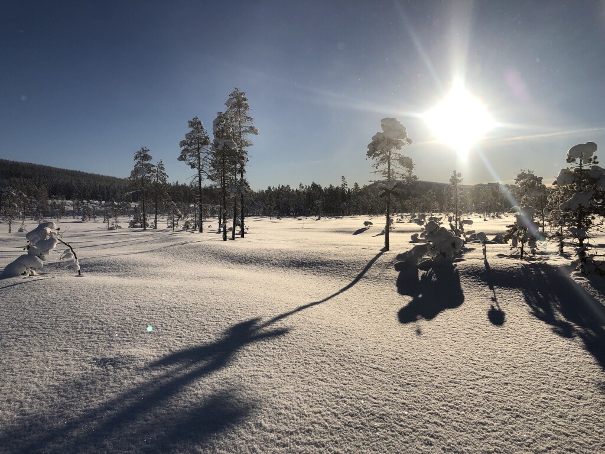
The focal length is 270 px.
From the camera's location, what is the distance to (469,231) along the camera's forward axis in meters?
17.8

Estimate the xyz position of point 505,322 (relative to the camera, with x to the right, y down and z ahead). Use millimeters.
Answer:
(4802, 2258, 6320)

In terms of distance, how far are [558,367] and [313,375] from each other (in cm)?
406

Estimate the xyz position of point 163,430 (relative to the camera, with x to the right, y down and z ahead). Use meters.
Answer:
(-1.58, 2.30, 3.03)

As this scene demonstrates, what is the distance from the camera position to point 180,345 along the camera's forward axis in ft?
16.3

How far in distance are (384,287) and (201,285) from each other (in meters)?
6.32

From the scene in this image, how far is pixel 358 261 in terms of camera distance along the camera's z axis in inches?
489

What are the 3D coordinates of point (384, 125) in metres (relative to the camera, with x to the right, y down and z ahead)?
(5.03, -6.22, 16.41)

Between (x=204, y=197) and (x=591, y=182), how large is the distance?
32.3 metres

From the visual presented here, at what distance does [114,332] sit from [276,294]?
14.2 feet

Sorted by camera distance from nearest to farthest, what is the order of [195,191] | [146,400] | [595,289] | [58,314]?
[146,400] < [58,314] < [595,289] < [195,191]

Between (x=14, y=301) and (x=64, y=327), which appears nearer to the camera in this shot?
(x=64, y=327)

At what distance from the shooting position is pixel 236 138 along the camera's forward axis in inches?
918

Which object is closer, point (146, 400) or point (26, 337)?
point (146, 400)

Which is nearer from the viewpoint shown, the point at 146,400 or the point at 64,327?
the point at 146,400

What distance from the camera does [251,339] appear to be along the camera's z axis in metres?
5.29

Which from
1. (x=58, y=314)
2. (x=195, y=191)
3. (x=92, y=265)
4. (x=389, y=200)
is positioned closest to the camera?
(x=58, y=314)

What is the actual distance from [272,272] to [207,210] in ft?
68.3

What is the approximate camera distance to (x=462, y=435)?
3.07 metres

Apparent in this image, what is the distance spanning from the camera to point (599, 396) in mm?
3738

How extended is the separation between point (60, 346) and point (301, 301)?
5.36 meters

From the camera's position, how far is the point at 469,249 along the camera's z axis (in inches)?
567

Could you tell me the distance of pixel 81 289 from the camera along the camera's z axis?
24.9 ft
